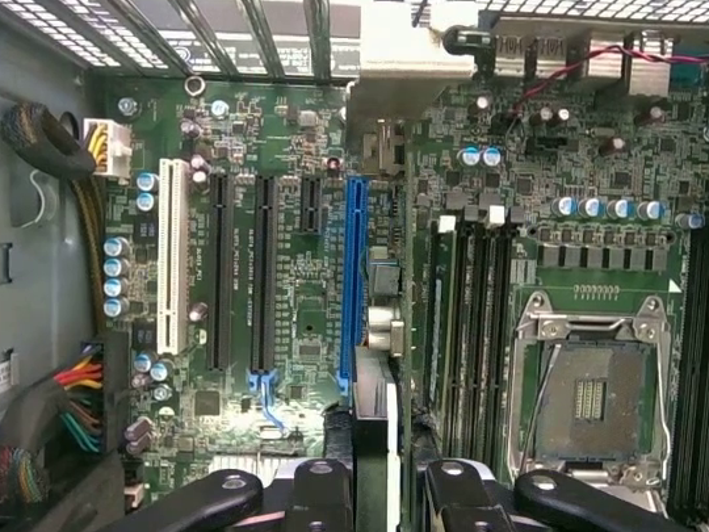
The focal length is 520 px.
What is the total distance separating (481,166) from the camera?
24.0 centimetres

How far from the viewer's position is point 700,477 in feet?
0.826

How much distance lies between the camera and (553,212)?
0.789 ft

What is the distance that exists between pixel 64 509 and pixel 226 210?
0.130 m

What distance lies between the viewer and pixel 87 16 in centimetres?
16.4

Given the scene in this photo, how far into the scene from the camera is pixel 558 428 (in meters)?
0.248

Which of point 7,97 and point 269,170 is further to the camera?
point 269,170

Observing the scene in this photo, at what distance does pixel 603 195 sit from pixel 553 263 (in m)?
0.041

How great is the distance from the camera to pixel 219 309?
23.8cm

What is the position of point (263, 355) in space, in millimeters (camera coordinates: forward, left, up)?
(240, 43, -42)

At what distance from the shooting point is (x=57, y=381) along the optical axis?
0.631ft

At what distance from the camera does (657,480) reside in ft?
0.819

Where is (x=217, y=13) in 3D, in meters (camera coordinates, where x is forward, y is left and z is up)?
(0.163, 0.044, 0.080)

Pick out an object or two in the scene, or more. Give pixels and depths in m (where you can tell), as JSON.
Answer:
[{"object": "motherboard", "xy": [289, 364], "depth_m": 0.243}, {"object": "open processor socket", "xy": [590, 398], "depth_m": 0.248}, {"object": "silver bracket", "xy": [408, 63]}, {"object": "gpu", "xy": [377, 461]}]

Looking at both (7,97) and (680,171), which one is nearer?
(7,97)

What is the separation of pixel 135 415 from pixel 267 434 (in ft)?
0.205

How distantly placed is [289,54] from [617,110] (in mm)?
153
